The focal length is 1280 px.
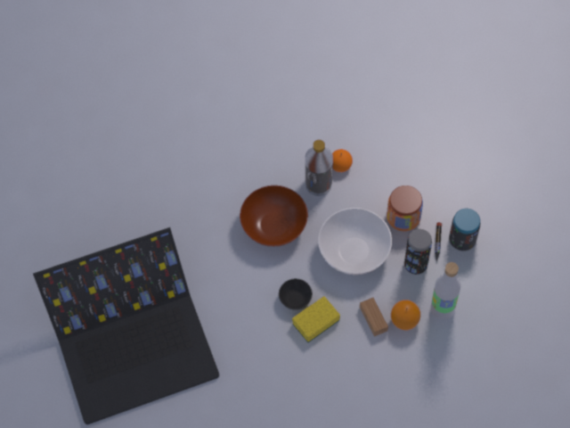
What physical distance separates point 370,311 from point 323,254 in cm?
18.5

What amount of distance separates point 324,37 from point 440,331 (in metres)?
0.91

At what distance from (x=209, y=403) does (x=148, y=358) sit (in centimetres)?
18.6

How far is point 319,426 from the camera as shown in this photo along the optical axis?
299.0 centimetres

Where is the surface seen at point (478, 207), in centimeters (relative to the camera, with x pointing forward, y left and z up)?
(324.9, -49.2, 1.7)

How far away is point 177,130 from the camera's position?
3.37 m

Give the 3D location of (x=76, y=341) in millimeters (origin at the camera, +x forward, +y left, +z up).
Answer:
(3088, 504, -306)

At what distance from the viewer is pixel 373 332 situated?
3.08m

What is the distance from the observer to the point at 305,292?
3.14 m

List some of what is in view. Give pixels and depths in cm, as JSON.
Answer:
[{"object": "bowl", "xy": [273, 215], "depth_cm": 324.5}, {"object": "sponge", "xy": [316, 319], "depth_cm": 307.8}]

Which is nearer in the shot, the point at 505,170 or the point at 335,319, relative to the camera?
the point at 335,319

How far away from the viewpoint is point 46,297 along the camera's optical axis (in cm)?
301.3

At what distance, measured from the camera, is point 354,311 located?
3.12 meters

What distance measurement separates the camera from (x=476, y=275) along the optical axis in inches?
124.44

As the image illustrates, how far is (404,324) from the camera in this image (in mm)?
3049

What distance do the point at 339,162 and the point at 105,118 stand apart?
0.64 metres

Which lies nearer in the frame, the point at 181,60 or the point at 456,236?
the point at 456,236

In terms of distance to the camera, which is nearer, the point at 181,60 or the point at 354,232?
the point at 354,232
